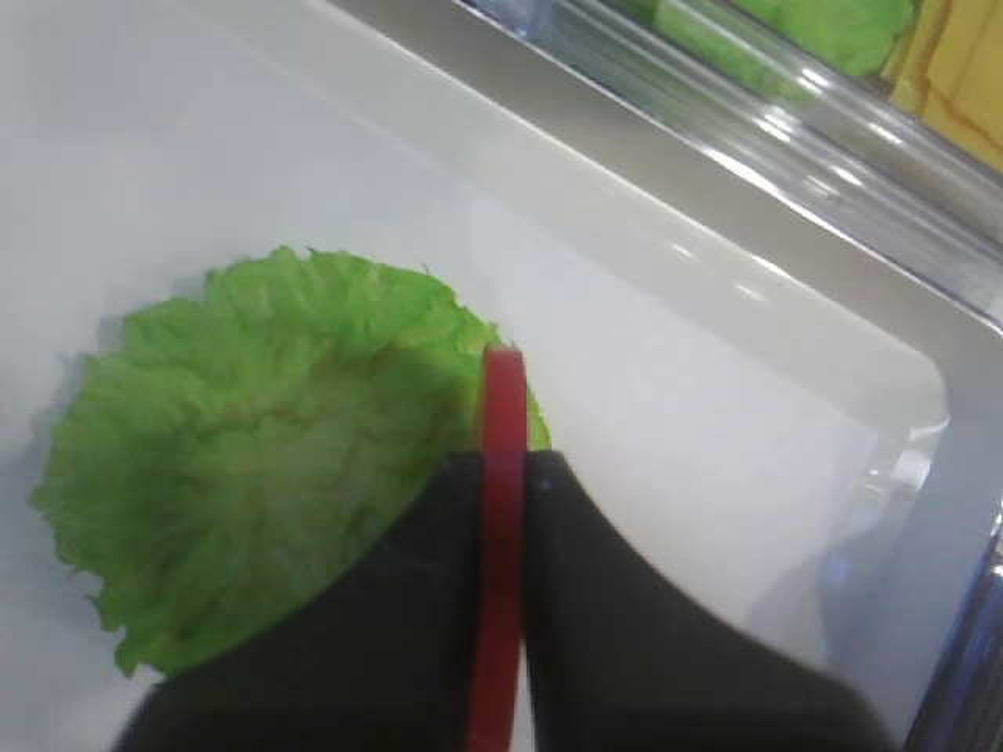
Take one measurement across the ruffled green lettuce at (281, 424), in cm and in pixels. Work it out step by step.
Physical size ≈ 11.4 cm
Edge pixels: (57, 549), (477, 316)
Size in the image = √((477 − 57)² + (549 − 316)²) = 480 px
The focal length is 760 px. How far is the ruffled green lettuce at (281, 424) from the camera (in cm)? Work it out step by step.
Depth = focal length × physical size ÷ size in the image = 760 × 11.4 ÷ 480 = 18.1 cm
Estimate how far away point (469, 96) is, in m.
0.223
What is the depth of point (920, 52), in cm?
21.3
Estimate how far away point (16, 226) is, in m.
0.197
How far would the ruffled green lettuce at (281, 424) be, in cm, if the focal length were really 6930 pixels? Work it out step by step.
Depth = focal length × physical size ÷ size in the image = 6930 × 11.4 ÷ 480 = 164.6 cm
